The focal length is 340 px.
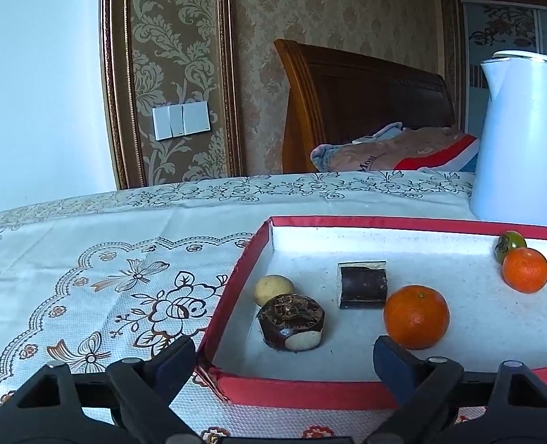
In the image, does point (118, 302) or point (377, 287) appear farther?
point (118, 302)

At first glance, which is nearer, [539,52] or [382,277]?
[382,277]

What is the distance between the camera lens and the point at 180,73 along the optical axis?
0.871 metres

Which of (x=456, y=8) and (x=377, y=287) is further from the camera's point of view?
(x=456, y=8)

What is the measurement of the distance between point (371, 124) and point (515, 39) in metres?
2.634

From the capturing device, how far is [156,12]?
76.1 centimetres

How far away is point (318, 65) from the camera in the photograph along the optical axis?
1.209 metres

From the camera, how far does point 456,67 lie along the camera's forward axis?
2.584 m

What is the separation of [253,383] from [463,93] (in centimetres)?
370.5

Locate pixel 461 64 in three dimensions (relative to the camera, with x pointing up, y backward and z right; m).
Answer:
(1.559, -2.695, 1.755)

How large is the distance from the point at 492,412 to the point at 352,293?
168 mm

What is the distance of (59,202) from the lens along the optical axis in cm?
58.3

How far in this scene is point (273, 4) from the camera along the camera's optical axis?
1.089 metres

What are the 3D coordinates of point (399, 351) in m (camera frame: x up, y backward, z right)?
(-0.045, -0.110, 0.044)

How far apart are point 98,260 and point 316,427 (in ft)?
0.958

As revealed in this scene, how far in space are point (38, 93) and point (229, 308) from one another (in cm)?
80.8

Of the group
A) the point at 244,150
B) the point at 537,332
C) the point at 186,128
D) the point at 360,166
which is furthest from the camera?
the point at 244,150

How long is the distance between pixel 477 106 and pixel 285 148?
2.918m

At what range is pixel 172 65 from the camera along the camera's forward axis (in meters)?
0.844

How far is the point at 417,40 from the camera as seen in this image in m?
1.963

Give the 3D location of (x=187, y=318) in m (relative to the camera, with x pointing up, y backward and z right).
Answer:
(-0.070, -0.242, -0.064)

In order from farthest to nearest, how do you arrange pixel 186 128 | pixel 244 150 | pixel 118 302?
1. pixel 244 150
2. pixel 186 128
3. pixel 118 302

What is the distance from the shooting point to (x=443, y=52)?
89.96 inches
